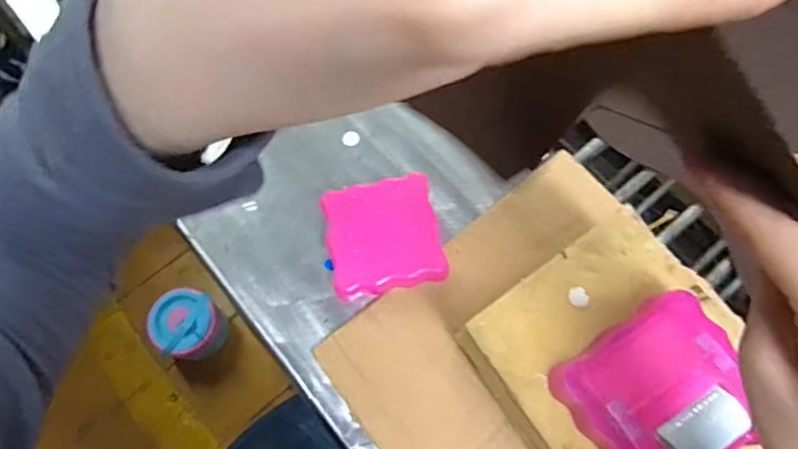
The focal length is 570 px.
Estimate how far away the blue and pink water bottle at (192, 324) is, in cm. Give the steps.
Endpoints: (145, 325), (228, 325)
True size: about 17.1 cm
Size in pixels = 228 - 145 = 83 px
Distance from the camera = focal length * true size / size in pixels = 570 * 17.1 / 83 = 117.4 cm
